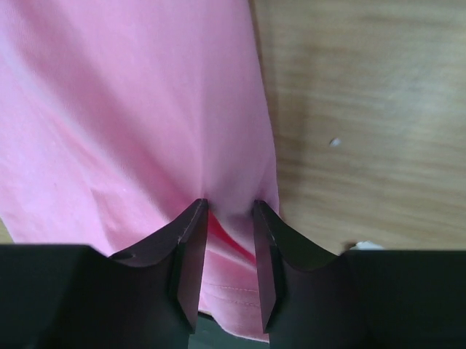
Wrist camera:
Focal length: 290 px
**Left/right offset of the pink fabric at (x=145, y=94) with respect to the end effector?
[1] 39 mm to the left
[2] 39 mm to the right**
1

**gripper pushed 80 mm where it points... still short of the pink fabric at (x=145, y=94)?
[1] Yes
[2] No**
2

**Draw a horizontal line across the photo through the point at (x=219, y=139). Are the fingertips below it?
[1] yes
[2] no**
1

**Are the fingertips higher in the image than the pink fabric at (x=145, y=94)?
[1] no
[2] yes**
1

